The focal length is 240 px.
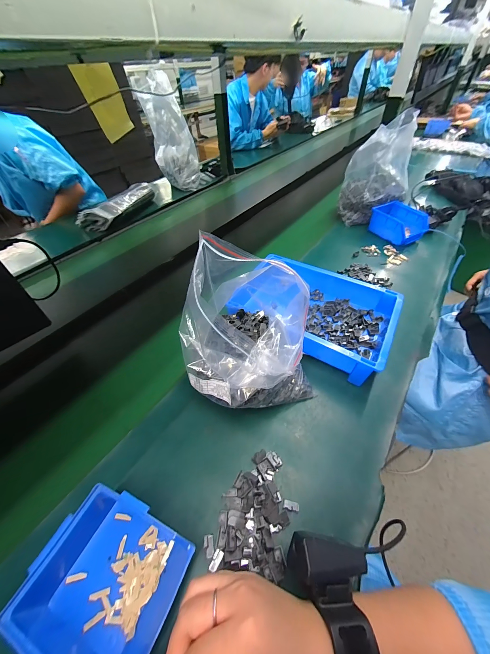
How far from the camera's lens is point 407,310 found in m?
0.577

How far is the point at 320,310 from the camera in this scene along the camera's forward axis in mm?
536

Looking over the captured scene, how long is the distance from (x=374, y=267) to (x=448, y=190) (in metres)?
0.673

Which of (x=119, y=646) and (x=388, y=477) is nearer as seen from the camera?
(x=119, y=646)

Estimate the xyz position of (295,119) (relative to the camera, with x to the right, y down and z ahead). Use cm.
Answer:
(40.8, -169.1, 199.5)

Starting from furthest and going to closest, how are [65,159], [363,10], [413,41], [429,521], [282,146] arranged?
1. [282,146]
2. [65,159]
3. [429,521]
4. [413,41]
5. [363,10]

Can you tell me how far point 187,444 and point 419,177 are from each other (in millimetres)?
1832

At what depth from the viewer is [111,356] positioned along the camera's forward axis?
25.03 inches

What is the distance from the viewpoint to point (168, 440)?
38.3 cm

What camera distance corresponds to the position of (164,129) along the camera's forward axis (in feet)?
3.730

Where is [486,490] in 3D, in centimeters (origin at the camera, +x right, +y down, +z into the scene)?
(93.6, 63.2, 95.1)

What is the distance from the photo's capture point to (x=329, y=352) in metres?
0.448

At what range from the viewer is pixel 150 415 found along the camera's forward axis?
16.35 inches

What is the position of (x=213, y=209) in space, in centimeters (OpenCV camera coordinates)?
(-16.7, -62.4, 129.8)

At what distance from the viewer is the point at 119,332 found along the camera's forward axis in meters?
0.648

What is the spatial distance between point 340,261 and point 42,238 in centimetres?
119.2

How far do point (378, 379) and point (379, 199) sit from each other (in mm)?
626

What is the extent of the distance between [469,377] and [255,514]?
0.554 meters

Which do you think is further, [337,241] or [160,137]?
[160,137]

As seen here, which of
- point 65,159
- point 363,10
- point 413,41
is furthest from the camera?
point 65,159

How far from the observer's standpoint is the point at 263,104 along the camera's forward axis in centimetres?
184.9

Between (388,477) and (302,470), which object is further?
(388,477)

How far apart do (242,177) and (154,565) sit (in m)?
1.573
